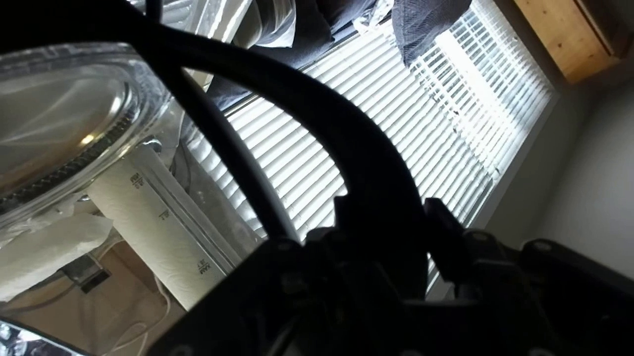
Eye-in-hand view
depth of the dark handle at pixel (x=369, y=153): 14 cm
the dark handle at pixel (x=369, y=153) / the point at (x=611, y=123) distance: 297 cm
estimated depth of the point at (x=501, y=262): 11 cm
range to the point at (x=82, y=278): 52 cm
lens-to-point at (x=611, y=123) distance: 240 cm
sensor-to-point at (x=442, y=136) distance: 194 cm
